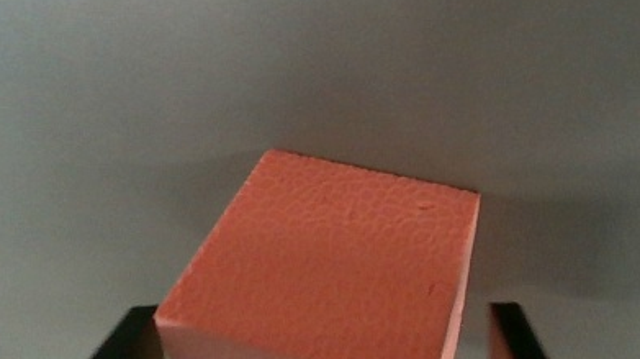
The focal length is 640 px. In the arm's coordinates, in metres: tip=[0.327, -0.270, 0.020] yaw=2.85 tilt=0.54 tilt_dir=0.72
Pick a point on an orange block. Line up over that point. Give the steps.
Orange block: pixel (324, 318)
Where the gripper would land: (327, 330)
Error right in the image: about 0.009 m
Error up in the image: about 0.035 m
Image right, in the arm's axes = (cos(yaw), sin(yaw)) = (cos(2.85), sin(2.85)) = (-0.958, 0.287)
Image up, in the arm's axes = (-sin(yaw), cos(yaw)) = (-0.287, -0.958)
Move = error right * image right + error up * image up = 0.009 * (-0.958, 0.287) + 0.035 * (-0.287, -0.958) = (-0.019, -0.031) m
Goal = tip + move = (0.327, -0.270) + (-0.019, -0.031) = (0.308, -0.301) m
Distance to move = sqrt((-0.019)^2 + (-0.031)^2) = 0.036 m
Lined up before moving (within 0.02 m)? 0.036 >= 0.02, so no
